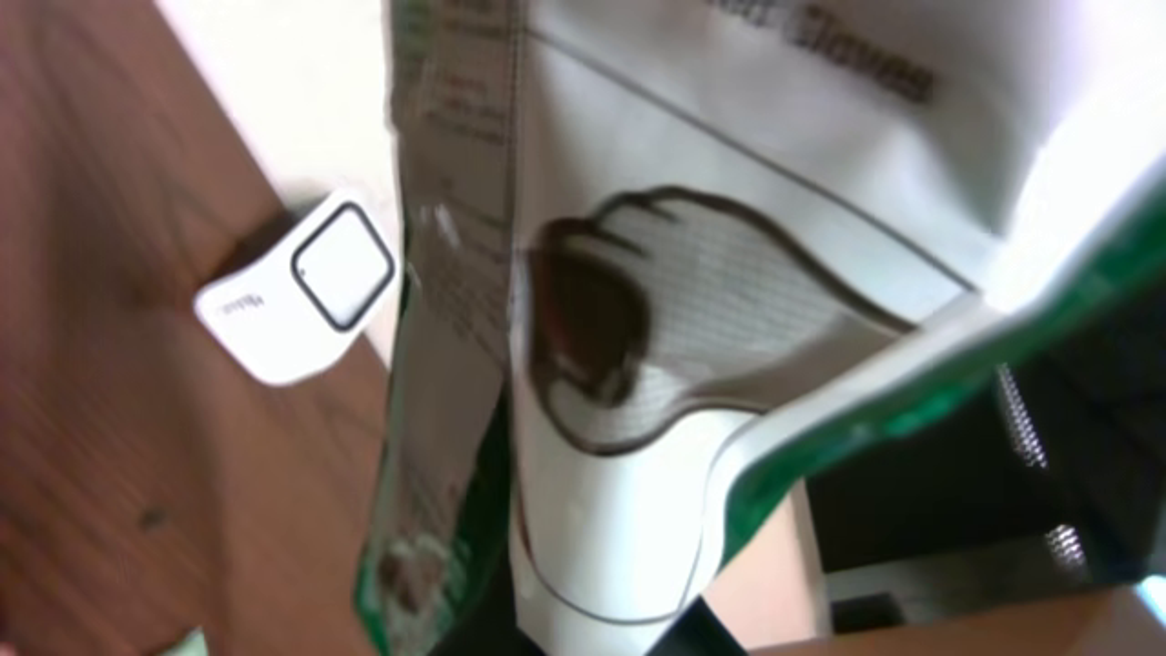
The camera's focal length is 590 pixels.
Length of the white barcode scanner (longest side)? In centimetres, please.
About 13.7 centimetres
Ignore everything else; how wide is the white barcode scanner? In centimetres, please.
About 8.7 centimetres
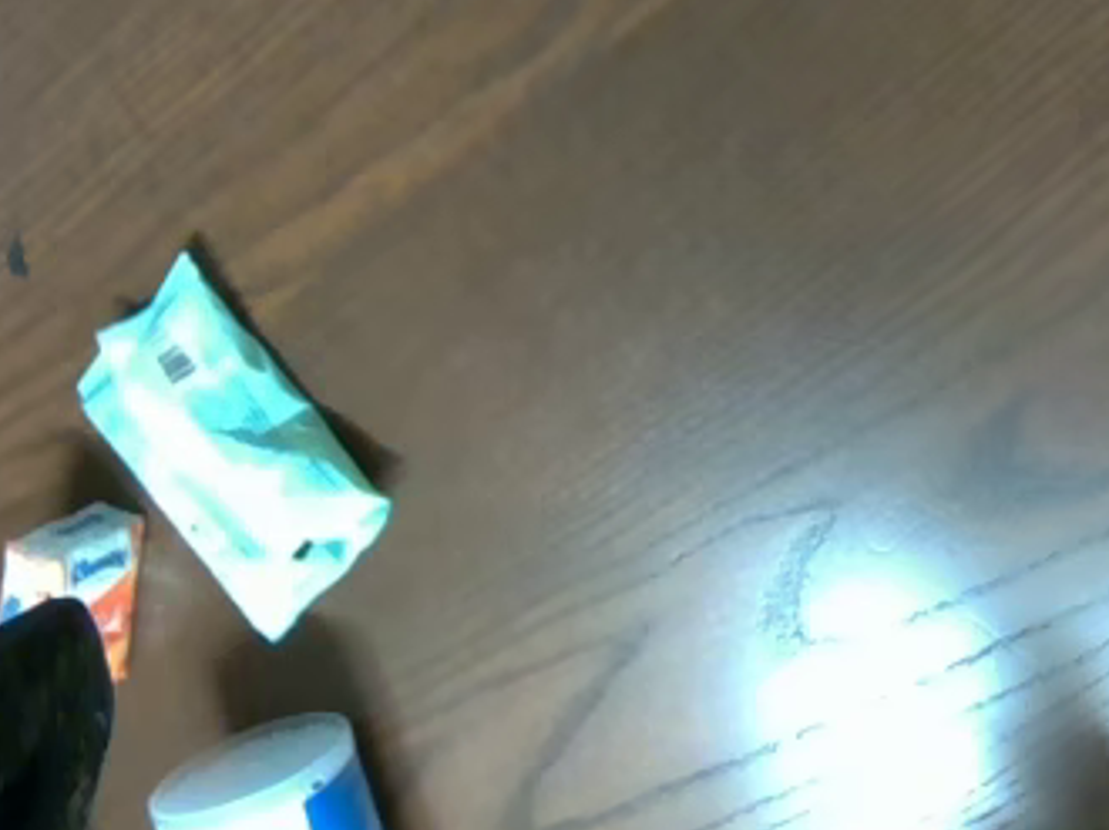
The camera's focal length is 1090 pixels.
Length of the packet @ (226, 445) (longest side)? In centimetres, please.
About 12.8 centimetres
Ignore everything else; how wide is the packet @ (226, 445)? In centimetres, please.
About 7.0 centimetres
